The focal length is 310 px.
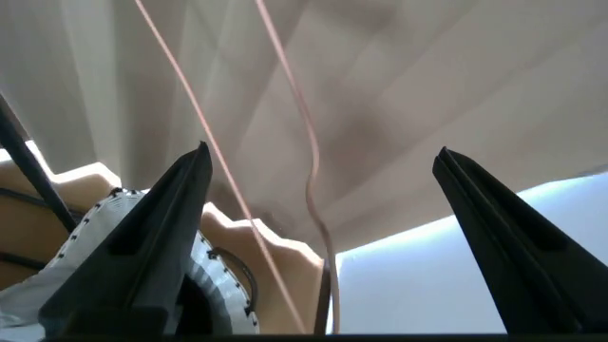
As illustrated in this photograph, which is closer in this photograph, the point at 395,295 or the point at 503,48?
the point at 503,48

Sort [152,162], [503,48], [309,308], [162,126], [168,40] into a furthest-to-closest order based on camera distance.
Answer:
[309,308]
[152,162]
[162,126]
[168,40]
[503,48]

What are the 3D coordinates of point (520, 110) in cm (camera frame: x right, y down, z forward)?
(30.5, -8.7, 43.5)

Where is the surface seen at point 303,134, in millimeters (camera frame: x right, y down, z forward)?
(-5, -71, 588)

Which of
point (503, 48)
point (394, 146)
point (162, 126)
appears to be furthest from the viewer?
point (162, 126)

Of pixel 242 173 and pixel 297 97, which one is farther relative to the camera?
pixel 242 173

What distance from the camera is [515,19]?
327 mm

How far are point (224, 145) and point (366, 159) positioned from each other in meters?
0.31

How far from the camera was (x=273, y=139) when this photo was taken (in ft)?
2.03

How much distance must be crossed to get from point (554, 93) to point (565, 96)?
0.02m

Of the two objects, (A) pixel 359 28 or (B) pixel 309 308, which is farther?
(B) pixel 309 308

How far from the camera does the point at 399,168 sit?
0.63m

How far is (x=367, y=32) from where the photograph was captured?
0.38 meters

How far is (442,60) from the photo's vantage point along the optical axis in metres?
0.39

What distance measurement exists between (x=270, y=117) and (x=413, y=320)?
25.06 inches

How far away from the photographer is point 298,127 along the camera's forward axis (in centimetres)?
57.2

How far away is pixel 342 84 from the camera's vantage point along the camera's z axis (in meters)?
0.46

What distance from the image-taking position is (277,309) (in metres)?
1.10

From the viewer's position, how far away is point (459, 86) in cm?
42.0

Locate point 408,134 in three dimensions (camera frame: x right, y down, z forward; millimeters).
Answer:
(177, -64, 529)

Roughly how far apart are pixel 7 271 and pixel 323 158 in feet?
2.98

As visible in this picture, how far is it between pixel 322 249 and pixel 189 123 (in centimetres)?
72.5

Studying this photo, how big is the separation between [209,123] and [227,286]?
1.144 ft
